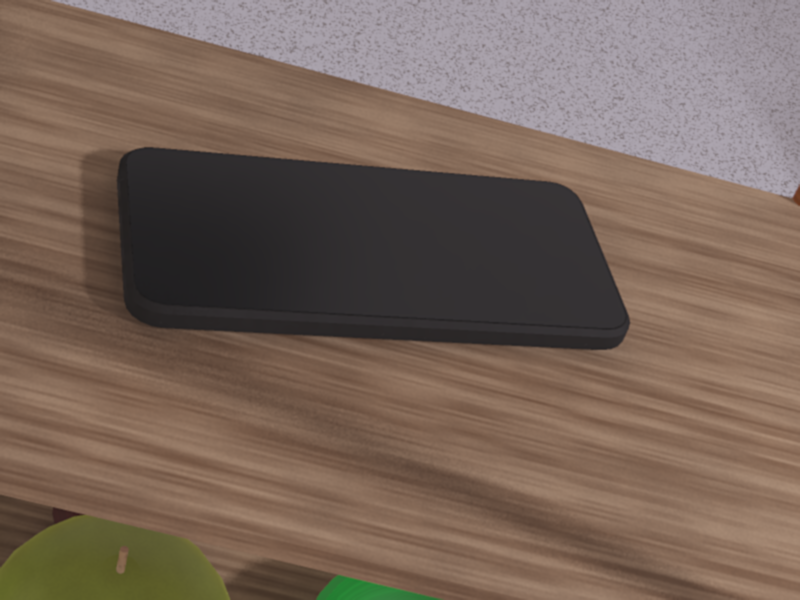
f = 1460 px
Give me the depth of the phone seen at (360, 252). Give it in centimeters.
40.5 centimeters or so.
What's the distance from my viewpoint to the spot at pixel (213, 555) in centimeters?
Estimated at 54.2 centimeters.
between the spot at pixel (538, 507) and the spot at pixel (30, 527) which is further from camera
My answer is the spot at pixel (30, 527).
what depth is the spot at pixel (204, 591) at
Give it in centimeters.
The camera is 44.8 centimeters from the spot at pixel (204, 591).
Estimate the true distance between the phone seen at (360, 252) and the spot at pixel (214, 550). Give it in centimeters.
Somewhere around 18.5 centimeters.
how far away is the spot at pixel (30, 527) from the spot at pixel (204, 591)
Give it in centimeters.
~11.3 centimeters
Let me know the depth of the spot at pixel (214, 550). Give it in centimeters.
Looks like 54.4 centimeters.
